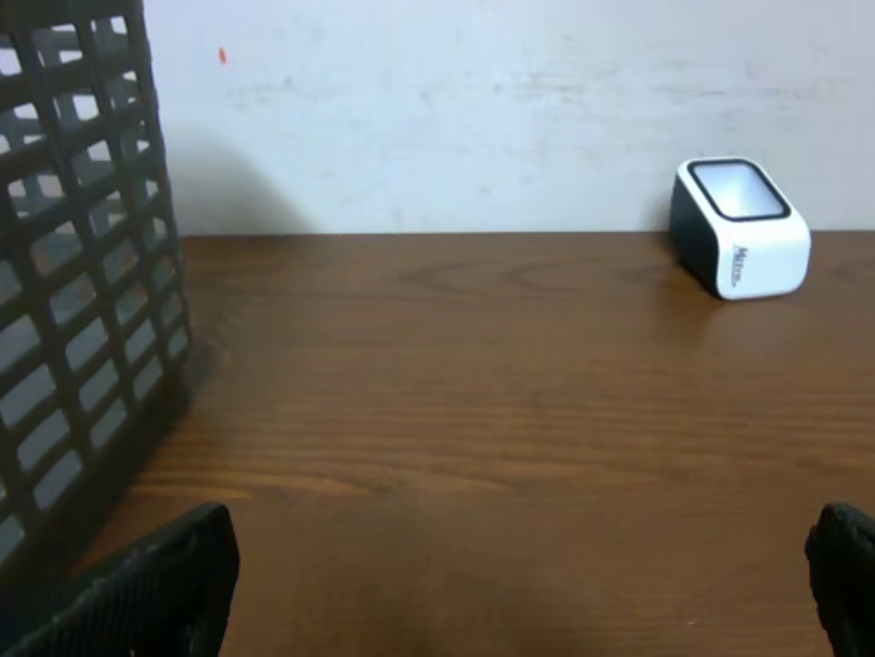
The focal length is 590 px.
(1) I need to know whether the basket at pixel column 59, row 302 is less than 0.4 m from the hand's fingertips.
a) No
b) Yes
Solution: b
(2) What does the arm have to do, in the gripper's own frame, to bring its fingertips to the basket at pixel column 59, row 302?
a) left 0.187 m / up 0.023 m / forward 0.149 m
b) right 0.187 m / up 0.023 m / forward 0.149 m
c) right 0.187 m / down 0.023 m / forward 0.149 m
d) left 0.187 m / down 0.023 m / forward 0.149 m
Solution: d
